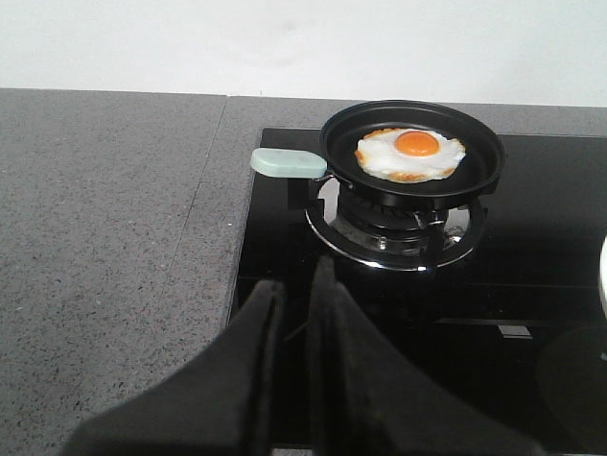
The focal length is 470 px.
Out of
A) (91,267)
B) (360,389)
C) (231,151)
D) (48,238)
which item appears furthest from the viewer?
(231,151)

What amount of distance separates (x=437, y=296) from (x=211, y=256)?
203 mm

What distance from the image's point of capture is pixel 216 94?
695 millimetres

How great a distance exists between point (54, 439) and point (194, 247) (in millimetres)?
187

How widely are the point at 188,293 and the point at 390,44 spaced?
444 millimetres

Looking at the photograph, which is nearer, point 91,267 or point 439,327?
point 439,327

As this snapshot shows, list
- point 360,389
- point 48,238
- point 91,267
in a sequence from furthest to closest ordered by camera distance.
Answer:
point 48,238, point 91,267, point 360,389

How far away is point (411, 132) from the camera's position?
0.454 m

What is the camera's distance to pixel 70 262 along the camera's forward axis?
1.396 ft

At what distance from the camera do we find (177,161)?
1.818 feet

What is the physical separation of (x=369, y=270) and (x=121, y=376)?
214 millimetres

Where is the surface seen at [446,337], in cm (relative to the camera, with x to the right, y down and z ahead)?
(11.0, 8.4, 36.8)

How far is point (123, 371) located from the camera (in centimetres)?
34.5

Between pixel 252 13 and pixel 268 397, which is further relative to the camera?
pixel 252 13

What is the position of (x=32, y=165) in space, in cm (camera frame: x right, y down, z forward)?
(-31.1, -7.2, 54.1)

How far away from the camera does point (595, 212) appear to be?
48.6cm

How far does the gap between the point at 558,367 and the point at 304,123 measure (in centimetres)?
41.7

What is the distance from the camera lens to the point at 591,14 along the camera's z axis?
0.604 meters

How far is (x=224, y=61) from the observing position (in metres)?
0.662

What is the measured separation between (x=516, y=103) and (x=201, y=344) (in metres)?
0.582

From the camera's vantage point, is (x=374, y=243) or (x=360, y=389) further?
(x=374, y=243)

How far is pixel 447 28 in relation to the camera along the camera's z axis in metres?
0.620

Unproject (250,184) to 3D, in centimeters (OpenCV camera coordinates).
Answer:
(-5.9, -4.8, 52.2)
